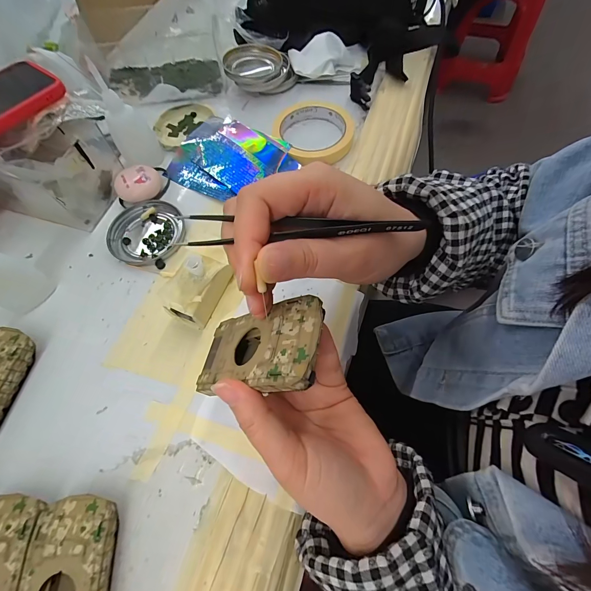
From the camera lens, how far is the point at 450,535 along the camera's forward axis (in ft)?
0.579

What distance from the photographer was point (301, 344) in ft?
0.495

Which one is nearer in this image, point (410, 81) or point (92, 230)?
point (92, 230)

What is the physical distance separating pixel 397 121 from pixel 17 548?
52.5 centimetres

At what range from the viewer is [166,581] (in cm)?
20.8

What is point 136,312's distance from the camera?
0.294m

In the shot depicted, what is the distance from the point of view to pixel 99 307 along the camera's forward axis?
0.299 m

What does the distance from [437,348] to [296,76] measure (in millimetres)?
393

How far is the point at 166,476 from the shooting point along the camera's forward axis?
0.234 m

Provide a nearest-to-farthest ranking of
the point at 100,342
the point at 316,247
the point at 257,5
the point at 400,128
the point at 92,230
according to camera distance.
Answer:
the point at 316,247 < the point at 100,342 < the point at 92,230 < the point at 400,128 < the point at 257,5

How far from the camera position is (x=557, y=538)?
0.141 metres

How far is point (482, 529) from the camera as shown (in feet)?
0.587

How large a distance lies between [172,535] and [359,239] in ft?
0.788

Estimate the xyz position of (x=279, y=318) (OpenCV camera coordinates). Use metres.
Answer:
(-0.009, 0.013, 0.170)

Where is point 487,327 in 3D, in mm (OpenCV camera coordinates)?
(152, 26, 242)

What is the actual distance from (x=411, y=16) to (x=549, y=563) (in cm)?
62.1

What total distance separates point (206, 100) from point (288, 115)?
5.17 inches

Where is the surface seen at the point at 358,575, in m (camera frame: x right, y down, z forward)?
(0.032, 0.142, 0.156)

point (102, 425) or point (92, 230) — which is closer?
point (102, 425)

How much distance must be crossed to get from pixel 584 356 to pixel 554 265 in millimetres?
77

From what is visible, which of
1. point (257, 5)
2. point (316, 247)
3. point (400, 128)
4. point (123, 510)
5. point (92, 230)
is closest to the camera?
point (316, 247)

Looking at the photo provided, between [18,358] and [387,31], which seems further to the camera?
[387,31]

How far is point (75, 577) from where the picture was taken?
19.2 centimetres
